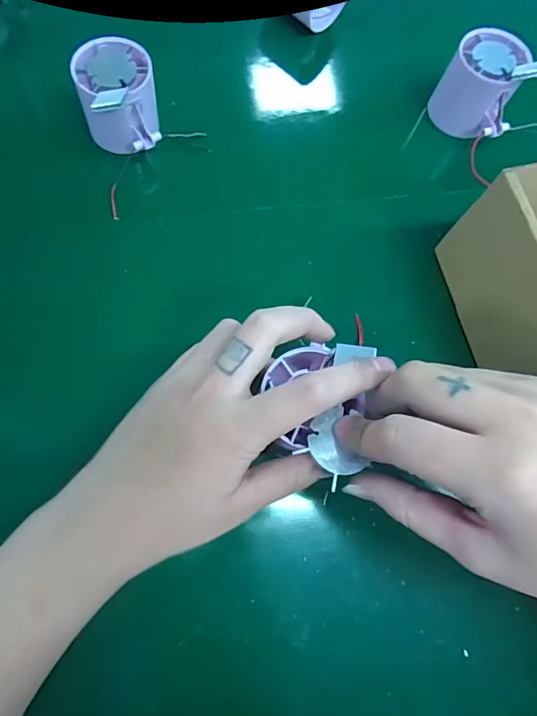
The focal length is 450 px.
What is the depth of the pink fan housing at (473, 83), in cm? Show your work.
Edges: (507, 31), (450, 136)
Actual size ~ 9.3 cm
Size in pixels = sqrt((507 - 450)**2 + (136 - 31)**2) = 119 px
Distance = focal length * actual size / size in pixels = 450 * 9.3 / 119 = 35.2 cm
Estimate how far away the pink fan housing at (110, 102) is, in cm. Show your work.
Edges: (115, 36), (115, 154)
Actual size ~ 8.6 cm
Size in pixels = 154 - 36 = 118 px
Distance = focal length * actual size / size in pixels = 450 * 8.6 / 118 = 32.8 cm
